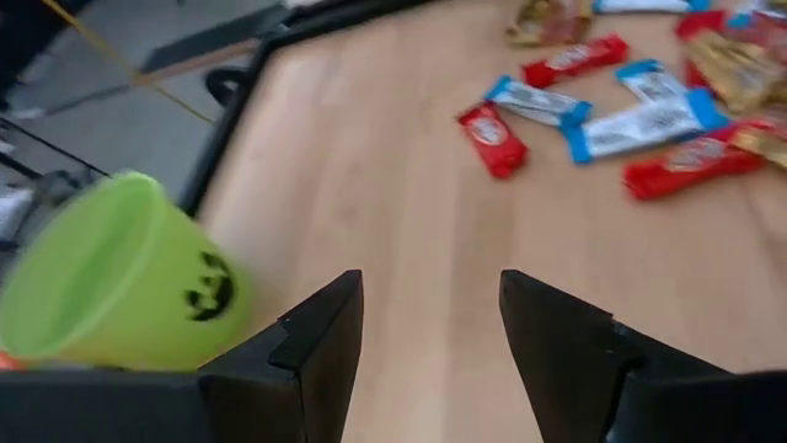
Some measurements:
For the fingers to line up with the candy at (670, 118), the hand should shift 18.3 cm to the right.
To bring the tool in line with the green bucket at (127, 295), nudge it left.
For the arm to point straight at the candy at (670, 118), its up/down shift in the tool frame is 3.1 cm up.
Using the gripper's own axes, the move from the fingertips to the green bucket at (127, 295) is 17.8 cm to the left, 7.0 cm down and 12.0 cm forward.
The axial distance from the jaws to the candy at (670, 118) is 19.2 cm.
